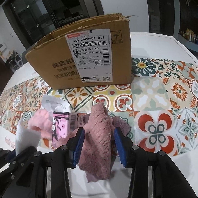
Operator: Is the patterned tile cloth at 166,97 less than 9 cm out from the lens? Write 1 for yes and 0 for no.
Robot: 0
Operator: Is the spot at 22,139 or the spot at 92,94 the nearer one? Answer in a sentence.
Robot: Looking at the spot at 22,139 and the spot at 92,94, what sits nearer the lens is the spot at 22,139.
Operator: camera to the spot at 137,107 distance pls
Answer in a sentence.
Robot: The spot at 137,107 sits 18.2 cm from the camera.
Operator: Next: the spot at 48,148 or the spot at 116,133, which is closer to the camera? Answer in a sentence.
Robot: Measured from the camera, the closer of the spot at 48,148 and the spot at 116,133 is the spot at 116,133.
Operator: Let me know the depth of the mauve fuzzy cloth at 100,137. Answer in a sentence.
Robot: The estimated depth of the mauve fuzzy cloth at 100,137 from the camera is 11.2 cm.
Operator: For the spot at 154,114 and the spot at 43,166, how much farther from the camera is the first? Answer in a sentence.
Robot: In this image, the spot at 154,114 is behind the spot at 43,166 by roughly 10.7 cm.
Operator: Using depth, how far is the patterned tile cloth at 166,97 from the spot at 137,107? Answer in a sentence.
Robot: The spot at 137,107 lies at a distance from the patterned tile cloth at 166,97 of about 7.8 cm.
